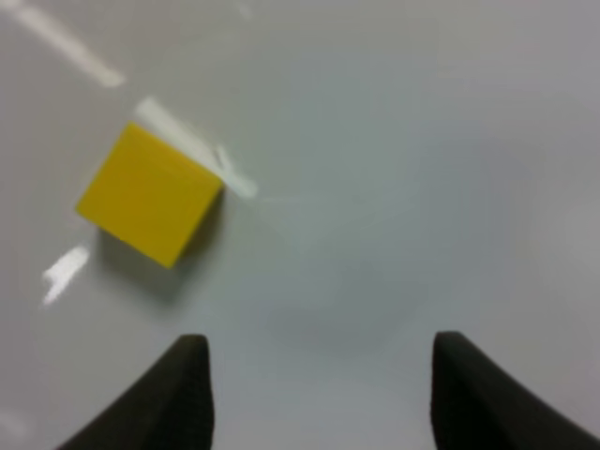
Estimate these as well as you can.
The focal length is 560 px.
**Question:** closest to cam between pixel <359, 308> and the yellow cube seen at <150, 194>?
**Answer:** yellow cube seen at <150, 194>

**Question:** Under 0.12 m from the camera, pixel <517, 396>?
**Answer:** yes

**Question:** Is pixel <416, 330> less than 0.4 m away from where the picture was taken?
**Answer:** yes

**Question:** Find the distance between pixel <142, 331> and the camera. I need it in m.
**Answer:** 0.263

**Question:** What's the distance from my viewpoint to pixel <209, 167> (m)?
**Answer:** 0.263

